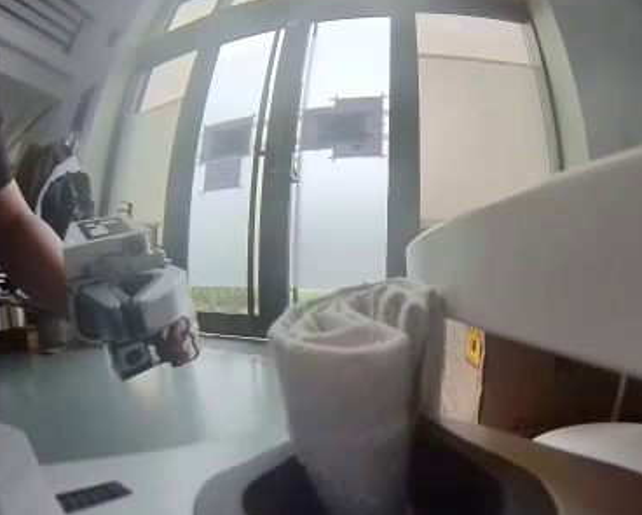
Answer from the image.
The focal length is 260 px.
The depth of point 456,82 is 5 feet.
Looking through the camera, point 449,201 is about 5 feet away.
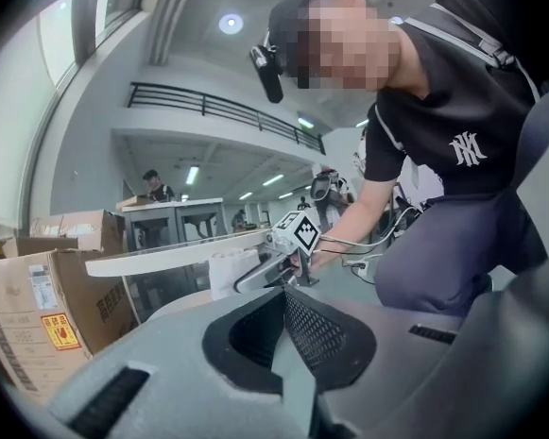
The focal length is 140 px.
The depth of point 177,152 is 10 feet.
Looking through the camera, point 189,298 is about 2 feet away.
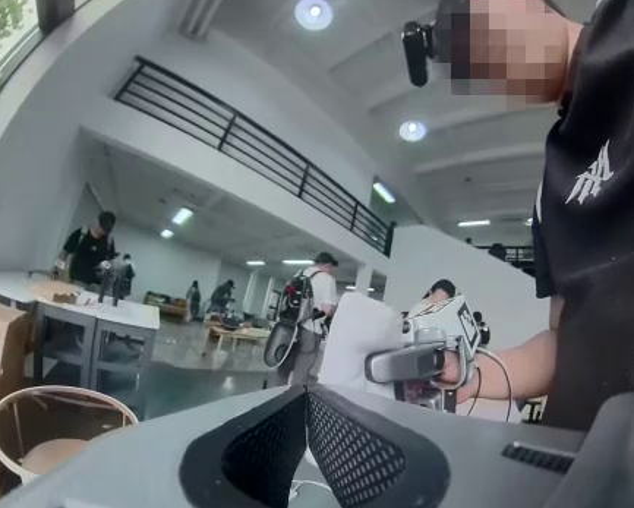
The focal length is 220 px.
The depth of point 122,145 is 6 feet.
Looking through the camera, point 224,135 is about 10 feet away.
